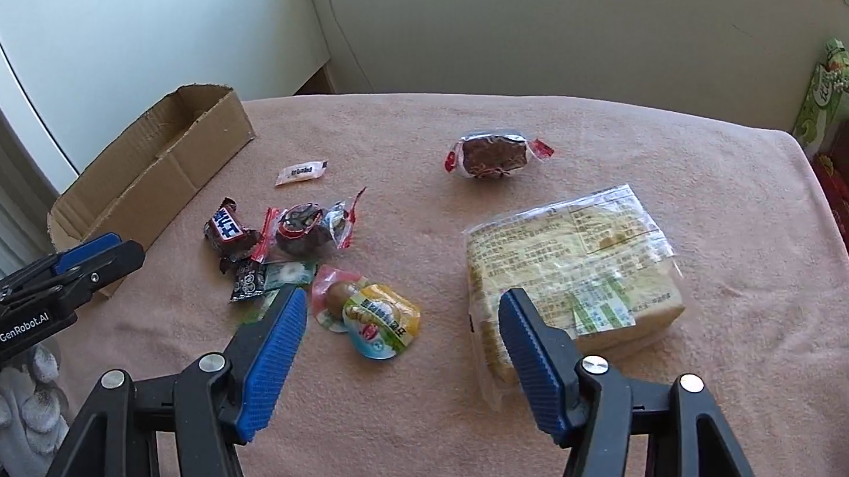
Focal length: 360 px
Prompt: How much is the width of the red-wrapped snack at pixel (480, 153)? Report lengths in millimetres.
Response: 33 millimetres

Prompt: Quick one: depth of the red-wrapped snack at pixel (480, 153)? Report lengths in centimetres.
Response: 24.3 centimetres

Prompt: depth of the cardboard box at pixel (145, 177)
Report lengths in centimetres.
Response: 27.0 centimetres

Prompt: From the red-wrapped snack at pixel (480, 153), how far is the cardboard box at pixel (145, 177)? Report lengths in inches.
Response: 11.4 inches

